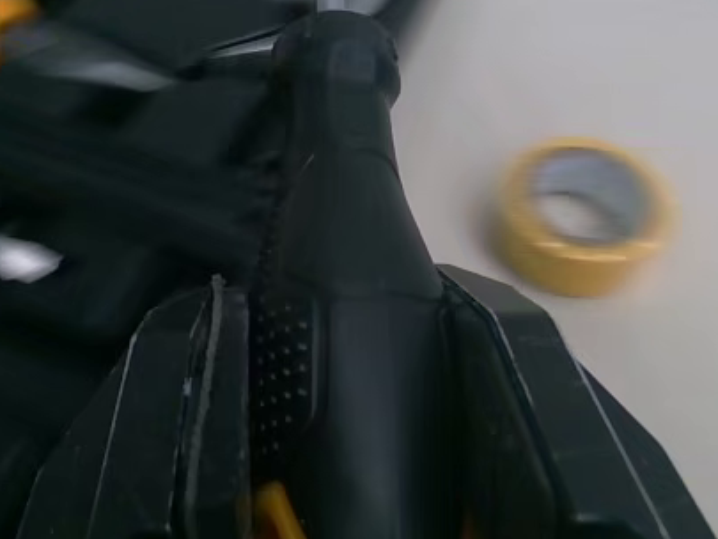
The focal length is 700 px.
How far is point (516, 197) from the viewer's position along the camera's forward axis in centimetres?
21.3

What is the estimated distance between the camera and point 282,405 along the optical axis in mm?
76

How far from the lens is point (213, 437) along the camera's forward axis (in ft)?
0.201

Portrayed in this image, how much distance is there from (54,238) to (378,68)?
0.117 m

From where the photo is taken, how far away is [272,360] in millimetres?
79

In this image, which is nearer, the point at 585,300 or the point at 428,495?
the point at 428,495

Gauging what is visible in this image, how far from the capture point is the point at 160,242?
0.188m

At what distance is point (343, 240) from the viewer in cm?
8.4

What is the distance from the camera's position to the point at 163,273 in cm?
18.4

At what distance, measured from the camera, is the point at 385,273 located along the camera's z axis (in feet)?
0.266

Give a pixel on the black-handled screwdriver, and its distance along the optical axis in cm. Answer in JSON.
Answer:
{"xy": [330, 112], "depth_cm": 10.6}

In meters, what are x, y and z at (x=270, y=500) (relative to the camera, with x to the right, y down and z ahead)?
(-0.009, 0.024, 0.072)

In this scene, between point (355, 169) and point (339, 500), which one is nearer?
point (339, 500)

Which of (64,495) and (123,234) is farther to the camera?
(123,234)

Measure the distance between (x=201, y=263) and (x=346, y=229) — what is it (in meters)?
0.108

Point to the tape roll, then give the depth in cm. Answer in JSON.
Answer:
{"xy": [582, 215], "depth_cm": 22.4}

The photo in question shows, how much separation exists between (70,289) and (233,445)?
5.47 inches

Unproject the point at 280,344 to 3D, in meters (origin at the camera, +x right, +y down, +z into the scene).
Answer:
(-0.009, 0.008, 0.079)
